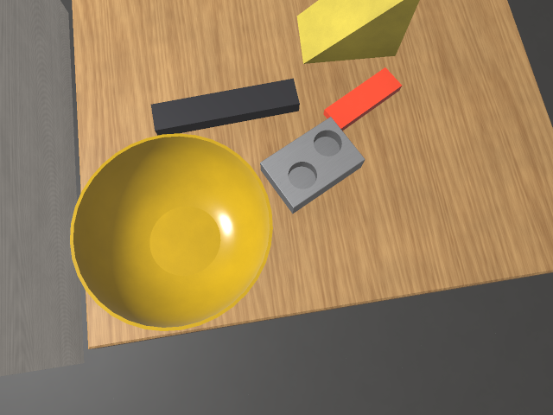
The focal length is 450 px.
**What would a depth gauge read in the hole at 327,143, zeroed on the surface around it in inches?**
about 0.7 inches

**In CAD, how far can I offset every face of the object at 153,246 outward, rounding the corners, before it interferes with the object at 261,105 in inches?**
about 1.8 inches

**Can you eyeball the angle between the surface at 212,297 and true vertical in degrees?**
about 42°

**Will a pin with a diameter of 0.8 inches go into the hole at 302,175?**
yes

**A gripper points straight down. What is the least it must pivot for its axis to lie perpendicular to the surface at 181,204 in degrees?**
about 10°

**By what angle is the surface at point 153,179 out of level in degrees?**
about 47°

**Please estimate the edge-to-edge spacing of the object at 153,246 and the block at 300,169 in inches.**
about 1.2 inches

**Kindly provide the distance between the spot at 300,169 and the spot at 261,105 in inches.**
about 3.3 inches

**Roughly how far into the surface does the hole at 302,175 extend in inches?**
about 0.6 inches

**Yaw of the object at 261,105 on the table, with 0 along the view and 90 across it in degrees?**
about 77°

